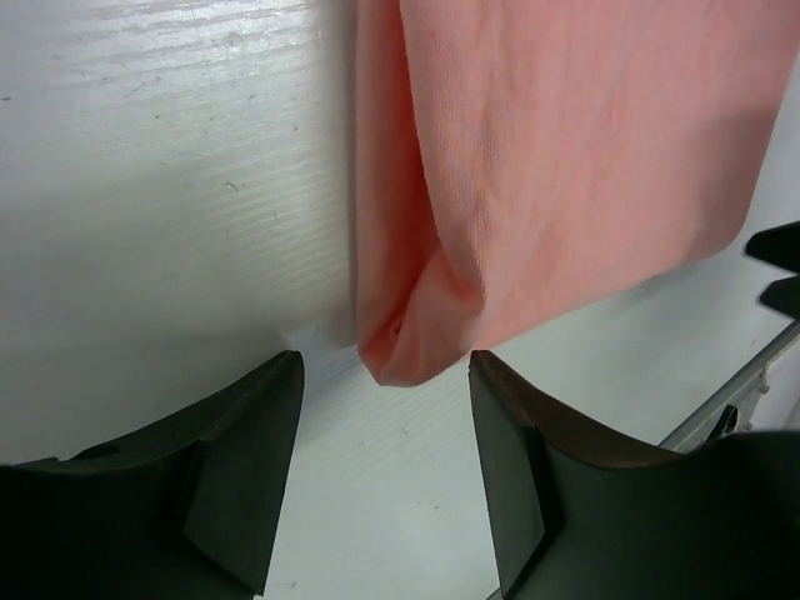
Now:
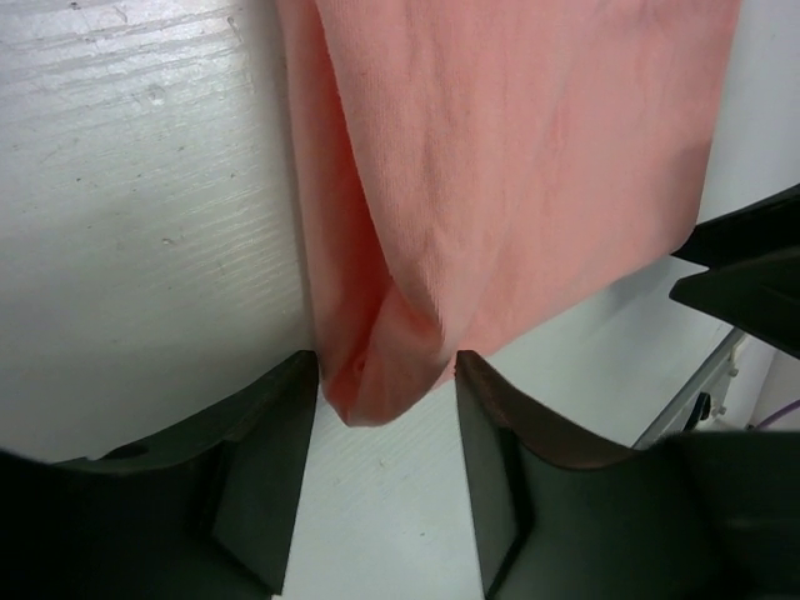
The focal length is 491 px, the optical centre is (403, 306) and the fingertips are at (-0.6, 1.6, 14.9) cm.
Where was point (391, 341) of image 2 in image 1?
[430, 305]
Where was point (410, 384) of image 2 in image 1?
[445, 347]
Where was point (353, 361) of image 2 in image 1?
[389, 325]
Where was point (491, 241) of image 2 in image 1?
[538, 215]
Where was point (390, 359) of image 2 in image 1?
[427, 322]
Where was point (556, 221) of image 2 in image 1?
[598, 206]
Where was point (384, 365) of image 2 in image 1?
[421, 329]
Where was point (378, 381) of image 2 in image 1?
[413, 344]
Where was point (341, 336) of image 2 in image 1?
[383, 296]
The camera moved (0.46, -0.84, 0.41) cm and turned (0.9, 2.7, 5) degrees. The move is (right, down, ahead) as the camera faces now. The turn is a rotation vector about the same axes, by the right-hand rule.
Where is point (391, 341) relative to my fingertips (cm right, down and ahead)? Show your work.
In image 1: (430, 305)
Lens distortion: small
Without the rotation = (430, 305) rotated by (-0.9, -2.7, -5) degrees = (407, 311)
Shift in y = 311 − 341 = -30 px
Pixels from centre = 311 − 306 = 5 px
Depth = (focal length × move down − pixels from centre × move ahead) ÷ shift = (491 × (-0.84) − 5 × 0.41) ÷ (-30) = (-412.44 − 2.05) ÷ (-30) = -414.49 ÷ (-30) = 13.8 cm
Right of the camera = (x − centre x) × depth ÷ focal length = (391 − 403) × 13.8 ÷ 491 = -0.3 cm
Down from the camera = (y − centre y) × depth ÷ focal length = (341 − 306) × 13.8 ÷ 491 = 1.0 cm
Offset = (right, down, depth) − fingertips = (-0.3, 1.0, 13.8) − (-0.6, 1.6, 14.9) = (0.3, -0.6, -1.1) cm
Between the fingers? maybe
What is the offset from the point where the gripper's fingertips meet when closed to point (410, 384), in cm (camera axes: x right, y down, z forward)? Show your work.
In image 1: (445, 347)
Lens distortion: small
Without the rotation = (445, 347) rotated by (-0.9, -2.7, -5) degrees = (426, 352)
Shift in y = 352 − 384 = -32 px
Pixels from centre = 352 − 306 = 46 px
Depth = (focal length × move down − pixels from centre × move ahead) ÷ shift = (491 × (-0.84) − 46 × 0.41) ÷ (-32) = (-412.44 − 18.86) ÷ (-32) = -431.3 ÷ (-32) = 13.5 cm
Right of the camera = (x − centre x) × depth ÷ focal length = (410 − 403) × 13.5 ÷ 491 = 0.2 cm
Down from the camera = (y − centre y) × depth ÷ focal length = (384 − 306) × 13.5 ÷ 491 = 2.1 cm
Offset = (right, down, depth) − fingertips = (0.2, 2.1, 13.5) − (-0.6, 1.6, 14.9) = (0.8, 0.5, -1.4) cm
Between the fingers? yes
